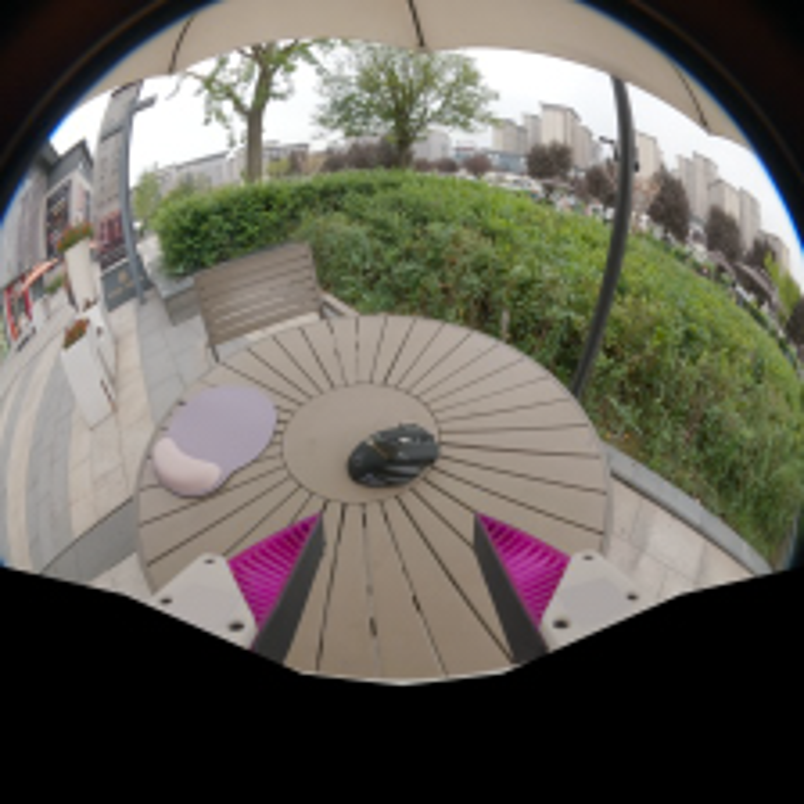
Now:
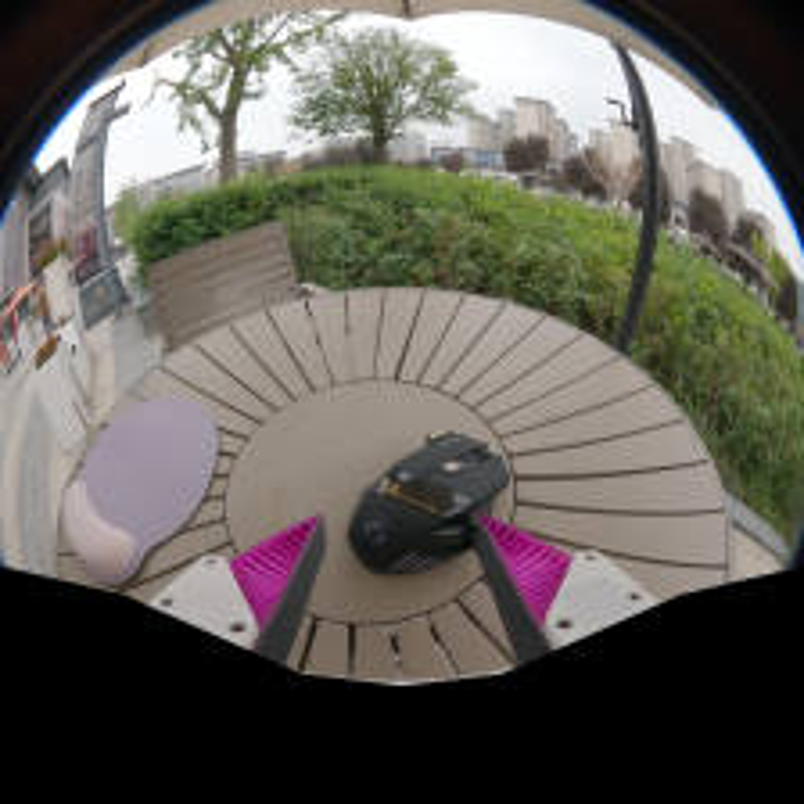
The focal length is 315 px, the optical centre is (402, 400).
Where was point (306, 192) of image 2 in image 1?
[329, 194]
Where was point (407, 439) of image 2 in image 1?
[385, 418]
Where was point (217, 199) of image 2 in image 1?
[243, 198]
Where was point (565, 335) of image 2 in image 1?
[510, 358]
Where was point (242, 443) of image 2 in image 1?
[290, 415]
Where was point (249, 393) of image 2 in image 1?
[293, 386]
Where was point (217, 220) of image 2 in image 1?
[242, 219]
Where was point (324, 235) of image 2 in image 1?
[345, 241]
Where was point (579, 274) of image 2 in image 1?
[569, 296]
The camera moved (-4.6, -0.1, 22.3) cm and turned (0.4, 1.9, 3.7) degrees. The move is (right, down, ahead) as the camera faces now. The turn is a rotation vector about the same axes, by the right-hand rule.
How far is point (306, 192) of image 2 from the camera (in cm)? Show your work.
Same point in image 1: (329, 194)
Lens distortion: too large to triangulate
Depth by eye ≈ 304.4 cm
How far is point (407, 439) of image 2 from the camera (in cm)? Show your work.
Same point in image 1: (385, 418)
Lens distortion: small
Without the rotation = (385, 418) rotated by (-0.4, -1.9, -3.7) degrees = (376, 422)
Parallax in x = 376 - 407 = -31 px
Pixels from centre = 376 - 402 = -26 px
Depth = (focal length · move right - pixels from centre · move ahead) / parallax = (315 · (-4.6) - (-26) · 22.3) / (-31) = (-1449 - (-579.8)) / (-31) = -869.2 / (-31) = 28.0 cm
